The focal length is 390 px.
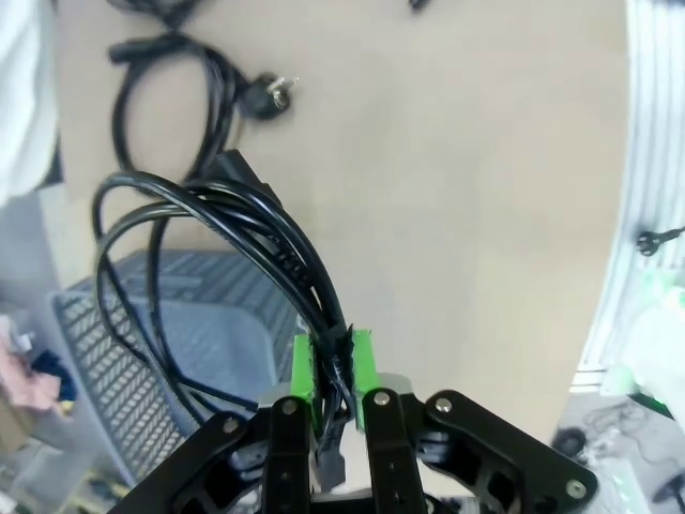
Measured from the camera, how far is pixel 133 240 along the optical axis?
387mm

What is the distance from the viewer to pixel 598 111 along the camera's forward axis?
274 millimetres

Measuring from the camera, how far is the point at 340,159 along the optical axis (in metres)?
0.326

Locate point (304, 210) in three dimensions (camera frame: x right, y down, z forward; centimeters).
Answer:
(-3.5, -4.7, 34.8)

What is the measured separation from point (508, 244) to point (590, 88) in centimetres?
16.5

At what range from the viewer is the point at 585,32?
248mm

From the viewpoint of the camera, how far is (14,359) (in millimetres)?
1687

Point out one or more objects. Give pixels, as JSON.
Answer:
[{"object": "dangling cable", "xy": [301, 274]}]

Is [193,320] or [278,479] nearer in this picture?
[278,479]

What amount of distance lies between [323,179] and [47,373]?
2.401m

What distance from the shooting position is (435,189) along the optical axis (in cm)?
32.4

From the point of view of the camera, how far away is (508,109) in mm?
289

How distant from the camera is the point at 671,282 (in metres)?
0.446

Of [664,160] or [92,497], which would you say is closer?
[664,160]

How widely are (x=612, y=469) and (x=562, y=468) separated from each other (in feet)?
7.272

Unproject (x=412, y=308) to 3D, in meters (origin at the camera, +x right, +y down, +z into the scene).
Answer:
(0.067, 0.045, 0.372)

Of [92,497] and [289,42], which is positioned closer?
[289,42]

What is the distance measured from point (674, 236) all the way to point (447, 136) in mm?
389
